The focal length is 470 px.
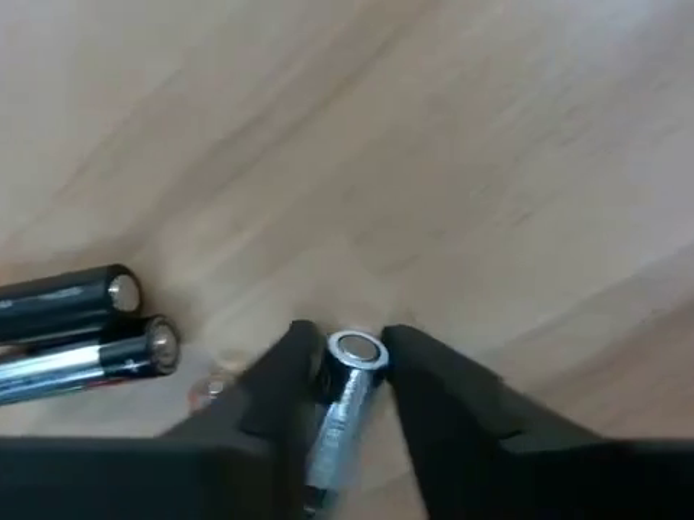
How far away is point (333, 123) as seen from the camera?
88mm

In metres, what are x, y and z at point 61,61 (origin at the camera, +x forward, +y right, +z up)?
(0.085, -0.054, 0.038)

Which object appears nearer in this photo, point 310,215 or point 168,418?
point 310,215

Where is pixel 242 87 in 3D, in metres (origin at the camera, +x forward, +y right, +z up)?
(0.086, -0.020, 0.032)

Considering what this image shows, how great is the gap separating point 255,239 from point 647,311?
3.23 inches

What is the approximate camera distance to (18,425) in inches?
4.84

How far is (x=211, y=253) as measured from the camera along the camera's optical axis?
0.10 m

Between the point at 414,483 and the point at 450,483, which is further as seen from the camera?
the point at 414,483

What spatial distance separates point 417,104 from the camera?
0.281 feet

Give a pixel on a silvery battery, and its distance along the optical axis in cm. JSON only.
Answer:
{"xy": [344, 389], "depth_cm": 9.3}

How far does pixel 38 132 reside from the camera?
0.298 feet

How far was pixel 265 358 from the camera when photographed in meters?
0.08

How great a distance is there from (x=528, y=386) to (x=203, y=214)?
0.267 feet

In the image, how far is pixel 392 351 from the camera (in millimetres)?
100

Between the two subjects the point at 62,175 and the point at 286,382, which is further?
the point at 62,175

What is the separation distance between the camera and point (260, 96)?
0.09m

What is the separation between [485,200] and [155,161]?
66 millimetres

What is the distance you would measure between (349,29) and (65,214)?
7.0cm
